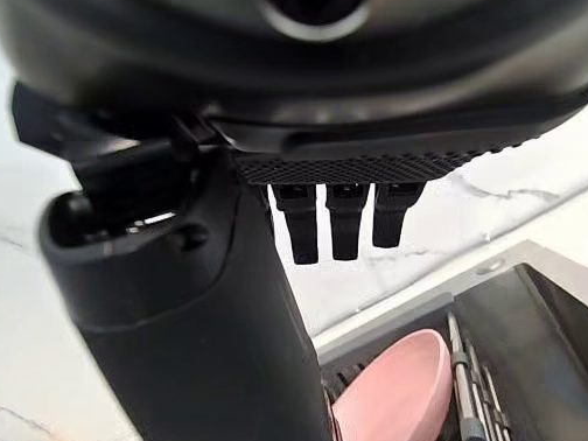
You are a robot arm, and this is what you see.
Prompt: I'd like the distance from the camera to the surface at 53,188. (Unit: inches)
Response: The estimated depth of the surface at 53,188 from the camera is 24.1 in.

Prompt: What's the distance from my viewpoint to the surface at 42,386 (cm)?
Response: Along the camera's viewing axis, the surface at 42,386 is 73.9 cm out.

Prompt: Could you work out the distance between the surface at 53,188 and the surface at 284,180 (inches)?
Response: distance from the surface at 53,188 to the surface at 284,180 is roughly 25.7 in

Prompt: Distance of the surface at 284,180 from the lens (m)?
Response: The surface at 284,180 has a depth from the camera of 0.089 m.

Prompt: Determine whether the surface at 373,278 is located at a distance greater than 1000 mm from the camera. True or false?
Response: false

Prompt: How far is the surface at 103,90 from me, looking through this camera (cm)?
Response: The surface at 103,90 is at a depth of 5.3 cm.

